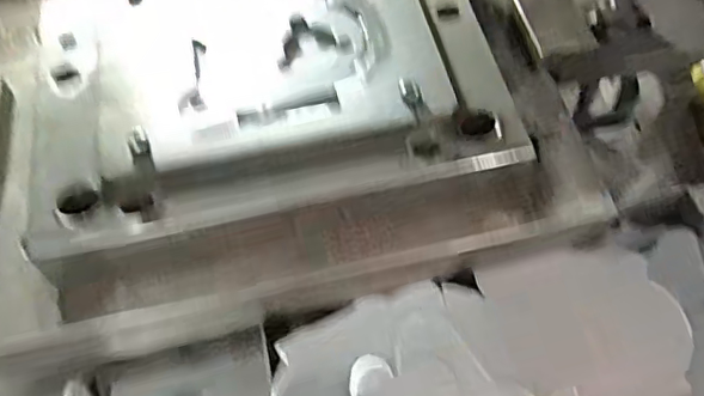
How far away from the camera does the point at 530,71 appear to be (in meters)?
0.55

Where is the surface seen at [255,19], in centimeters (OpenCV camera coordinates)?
(-7.3, -13.6, 52.7)

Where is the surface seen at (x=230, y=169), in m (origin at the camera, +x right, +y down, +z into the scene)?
(-0.078, -0.019, 0.453)

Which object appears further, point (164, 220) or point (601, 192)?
point (601, 192)

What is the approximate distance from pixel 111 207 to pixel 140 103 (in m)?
0.08

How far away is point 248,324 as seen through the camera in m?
0.54

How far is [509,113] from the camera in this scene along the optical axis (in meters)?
0.47

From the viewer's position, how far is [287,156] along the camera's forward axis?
0.46 meters

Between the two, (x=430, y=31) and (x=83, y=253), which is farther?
(x=430, y=31)

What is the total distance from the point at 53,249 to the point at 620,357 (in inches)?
15.16

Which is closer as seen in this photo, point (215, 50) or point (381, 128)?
point (381, 128)

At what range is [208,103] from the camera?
48.1cm

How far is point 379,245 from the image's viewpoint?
19.13 inches

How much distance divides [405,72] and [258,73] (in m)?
0.10

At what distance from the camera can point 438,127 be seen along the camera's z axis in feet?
1.50

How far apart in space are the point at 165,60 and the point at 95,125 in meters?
0.07

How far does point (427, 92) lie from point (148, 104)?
0.19 metres

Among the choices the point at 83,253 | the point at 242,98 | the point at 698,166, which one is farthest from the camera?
the point at 698,166

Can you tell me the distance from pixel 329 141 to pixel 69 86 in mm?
188

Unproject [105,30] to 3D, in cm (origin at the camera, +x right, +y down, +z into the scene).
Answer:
(-18.1, -12.4, 51.8)

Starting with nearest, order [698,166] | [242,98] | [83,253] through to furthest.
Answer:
[83,253]
[242,98]
[698,166]

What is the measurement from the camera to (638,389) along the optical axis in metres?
0.49

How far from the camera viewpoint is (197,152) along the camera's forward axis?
0.46m
